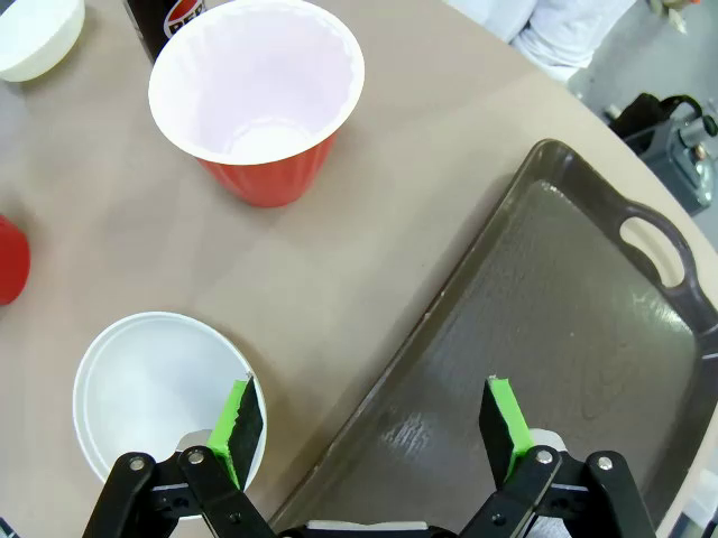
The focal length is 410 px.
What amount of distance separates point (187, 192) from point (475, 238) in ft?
0.62

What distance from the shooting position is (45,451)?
0.689 feet

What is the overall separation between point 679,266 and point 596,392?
5.85 inches

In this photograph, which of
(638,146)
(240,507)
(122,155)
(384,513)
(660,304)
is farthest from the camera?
(638,146)

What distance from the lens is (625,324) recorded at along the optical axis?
273mm

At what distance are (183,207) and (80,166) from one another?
9.9cm

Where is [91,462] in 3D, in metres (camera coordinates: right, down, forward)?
(-0.149, 0.103, 0.175)

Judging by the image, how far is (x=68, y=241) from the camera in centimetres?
23.6

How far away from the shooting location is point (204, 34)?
16.5 cm

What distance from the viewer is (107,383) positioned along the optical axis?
204mm

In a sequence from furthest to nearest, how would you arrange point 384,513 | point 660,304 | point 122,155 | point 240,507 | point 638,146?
point 638,146
point 660,304
point 122,155
point 384,513
point 240,507

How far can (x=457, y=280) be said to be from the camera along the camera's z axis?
0.24 m

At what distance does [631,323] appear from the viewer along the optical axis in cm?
27.3

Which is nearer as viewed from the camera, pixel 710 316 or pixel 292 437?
pixel 292 437

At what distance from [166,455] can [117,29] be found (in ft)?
1.14

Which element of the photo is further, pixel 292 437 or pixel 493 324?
pixel 493 324

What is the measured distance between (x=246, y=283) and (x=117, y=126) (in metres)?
0.16

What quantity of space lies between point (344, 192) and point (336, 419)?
14.5 centimetres

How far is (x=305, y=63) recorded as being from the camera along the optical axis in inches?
7.77

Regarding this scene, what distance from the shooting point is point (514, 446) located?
0.11 m

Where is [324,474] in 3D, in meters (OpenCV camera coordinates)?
(-0.021, 0.116, 0.221)

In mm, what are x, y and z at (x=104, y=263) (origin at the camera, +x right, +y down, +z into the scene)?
(-172, -9, 237)

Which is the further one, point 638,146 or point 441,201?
point 638,146
